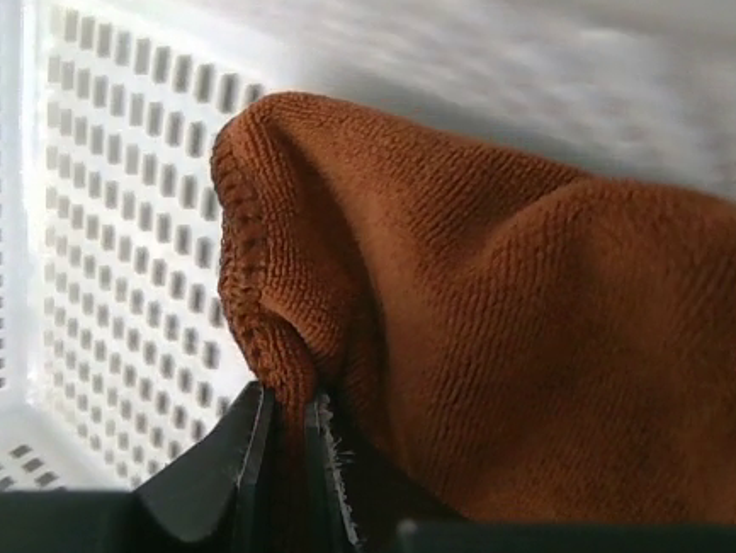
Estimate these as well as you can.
real distance the spot at pixel x=2, y=409 to the spot at pixel x=255, y=313 - 205 mm
the spot at pixel x=2, y=409 camera range - 270 mm
the spot at pixel x=255, y=313 depth (from camera) - 125 mm
farther-by the spot at pixel x=153, y=70 vs the spot at pixel x=568, y=312 - 76 mm
